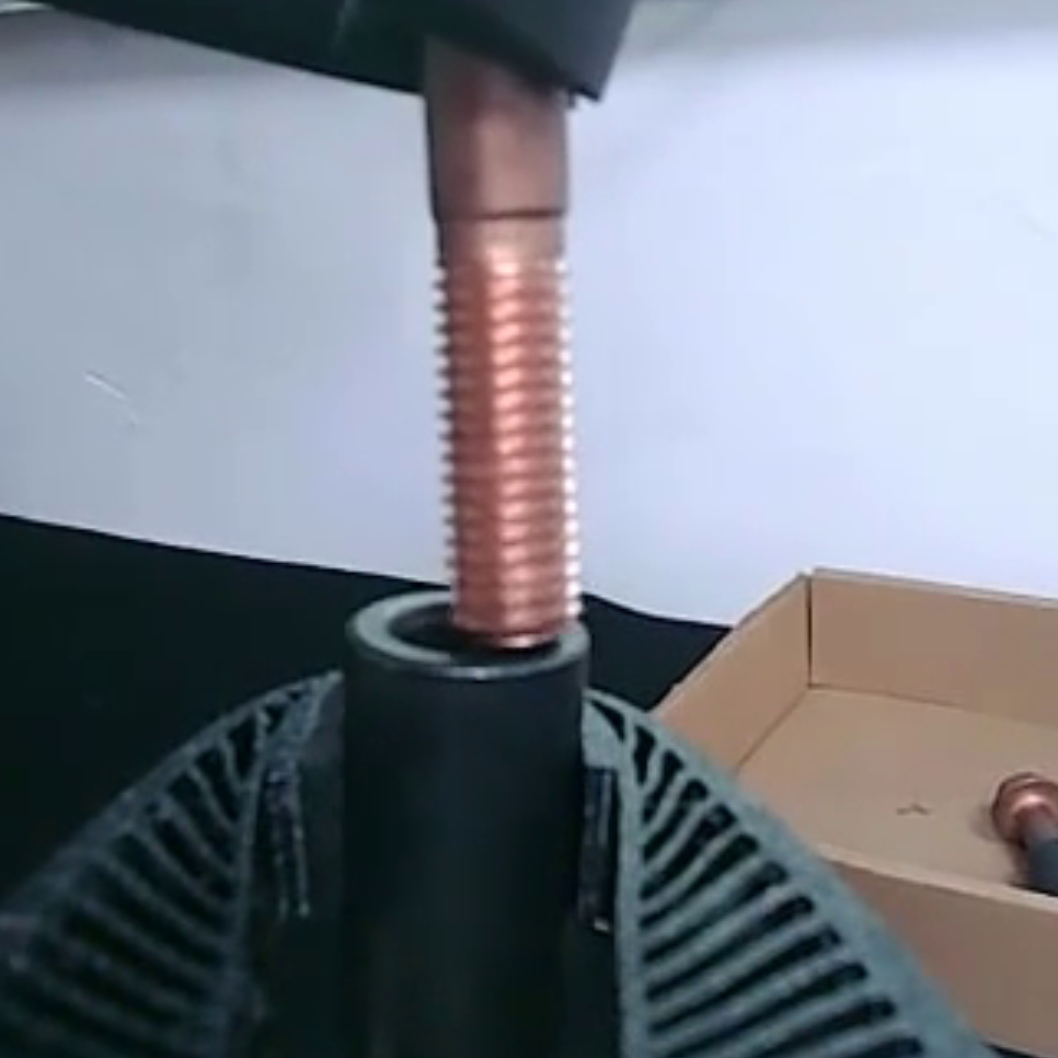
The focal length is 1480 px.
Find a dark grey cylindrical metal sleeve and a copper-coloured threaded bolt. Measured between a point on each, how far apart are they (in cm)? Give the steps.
Dark grey cylindrical metal sleeve: at (461, 734), depth ≈ 11.1 cm
Copper-coloured threaded bolt: at (497, 126), depth ≈ 10.1 cm
Offset in the image plane ≈ 4.3 cm
Depth offset = 11.1 − 10.1 = 1.0 cm
Total distance = √(offset in the image plane² + depth offset²) = √(4.3² + 1.0²) = 4.4 cm
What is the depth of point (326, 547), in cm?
62.8
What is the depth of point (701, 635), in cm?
53.3
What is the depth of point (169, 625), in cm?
59.3
